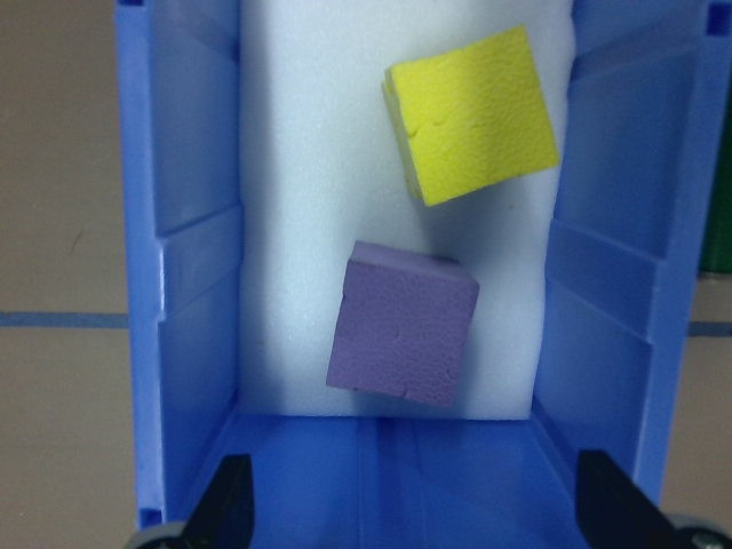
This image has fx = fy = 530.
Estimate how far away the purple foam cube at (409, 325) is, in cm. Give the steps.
Actual size ≈ 5.8 cm
Opposite edges: (339, 313), (466, 336)
Apparent size = sqrt((466 - 339)^2 + (336 - 313)^2) = 129 px
Distance = focal length * actual size / apparent size = 530 * 5.8 / 129 = 23.8 cm
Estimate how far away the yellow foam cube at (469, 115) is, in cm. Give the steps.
Actual size ≈ 5.7 cm
Opposite edges: (449, 51), (492, 185)
Apparent size = sqrt((492 - 449)^2 + (185 - 51)^2) = 141 px
Distance = focal length * actual size / apparent size = 530 * 5.7 / 141 = 21.4 cm
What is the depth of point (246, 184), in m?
0.281
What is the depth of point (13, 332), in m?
0.336
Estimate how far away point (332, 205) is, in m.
0.284
